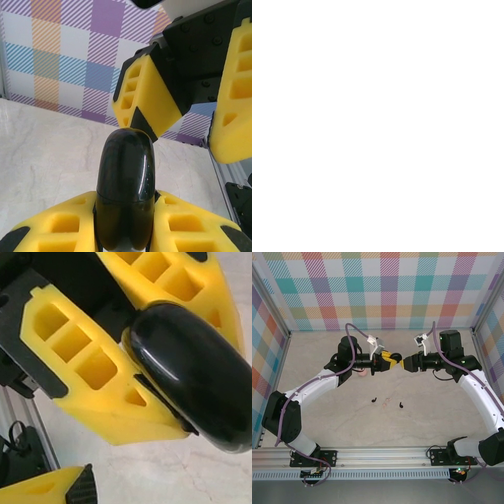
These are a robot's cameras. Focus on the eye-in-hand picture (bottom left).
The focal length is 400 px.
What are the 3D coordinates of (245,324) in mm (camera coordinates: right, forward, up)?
(150, 484, 67)

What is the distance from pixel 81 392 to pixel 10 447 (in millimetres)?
545

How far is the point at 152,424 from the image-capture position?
11.6cm

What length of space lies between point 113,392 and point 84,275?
0.064 m

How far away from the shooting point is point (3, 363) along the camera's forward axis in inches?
6.73

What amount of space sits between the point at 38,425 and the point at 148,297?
58.6 centimetres

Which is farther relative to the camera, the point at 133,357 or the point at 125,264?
the point at 125,264

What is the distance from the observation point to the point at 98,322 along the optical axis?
0.176m

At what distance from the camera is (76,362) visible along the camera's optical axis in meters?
0.124

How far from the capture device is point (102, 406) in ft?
0.389

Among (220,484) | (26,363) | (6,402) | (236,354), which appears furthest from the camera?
(6,402)

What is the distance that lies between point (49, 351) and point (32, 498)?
0.056m

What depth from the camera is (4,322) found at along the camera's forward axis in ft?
0.444

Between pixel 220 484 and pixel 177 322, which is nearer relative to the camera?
pixel 177 322

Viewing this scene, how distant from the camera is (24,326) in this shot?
131 millimetres

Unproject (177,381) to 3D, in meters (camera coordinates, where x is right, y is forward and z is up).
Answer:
(0.012, 0.096, -0.001)

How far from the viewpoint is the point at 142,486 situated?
1.619 feet

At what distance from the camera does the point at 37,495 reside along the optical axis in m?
0.081

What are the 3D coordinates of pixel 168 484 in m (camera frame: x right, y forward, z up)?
(0.049, 0.470, -0.121)

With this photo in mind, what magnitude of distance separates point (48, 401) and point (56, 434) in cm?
7.3

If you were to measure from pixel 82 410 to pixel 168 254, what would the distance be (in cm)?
5.6

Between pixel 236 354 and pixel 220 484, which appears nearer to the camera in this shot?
pixel 236 354

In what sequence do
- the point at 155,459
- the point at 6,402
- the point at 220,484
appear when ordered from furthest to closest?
the point at 6,402 > the point at 155,459 > the point at 220,484
